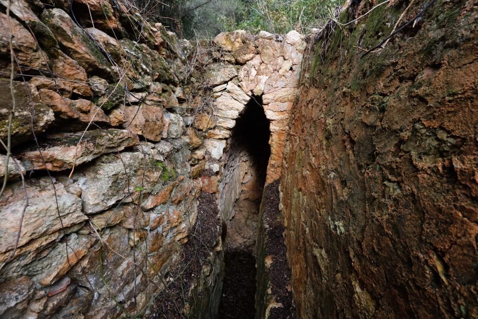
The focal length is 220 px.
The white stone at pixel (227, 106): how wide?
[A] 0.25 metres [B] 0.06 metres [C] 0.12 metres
A
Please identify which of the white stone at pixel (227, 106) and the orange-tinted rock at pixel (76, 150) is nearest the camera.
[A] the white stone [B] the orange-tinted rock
B
